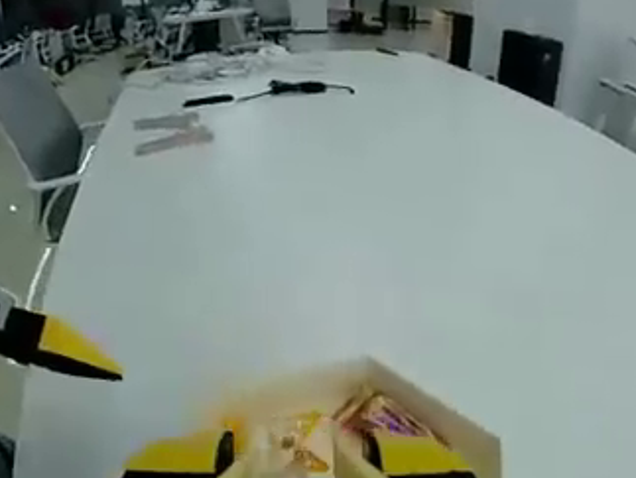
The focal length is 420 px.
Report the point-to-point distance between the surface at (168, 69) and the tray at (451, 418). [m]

1.36

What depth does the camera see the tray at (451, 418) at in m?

0.24

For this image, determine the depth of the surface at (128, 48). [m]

5.43

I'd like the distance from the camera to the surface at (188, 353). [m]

0.32

